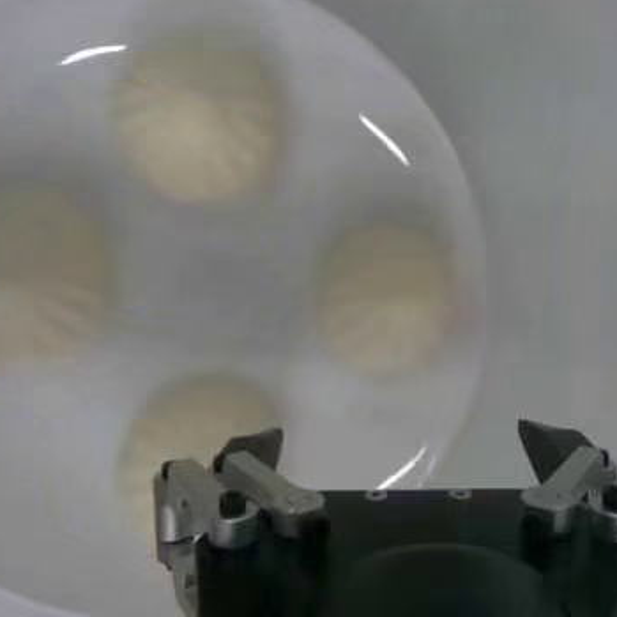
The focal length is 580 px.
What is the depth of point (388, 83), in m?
0.32
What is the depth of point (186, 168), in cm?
29.5
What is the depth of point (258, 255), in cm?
31.0
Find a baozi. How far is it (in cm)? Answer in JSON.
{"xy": [389, 292], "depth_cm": 33.5}
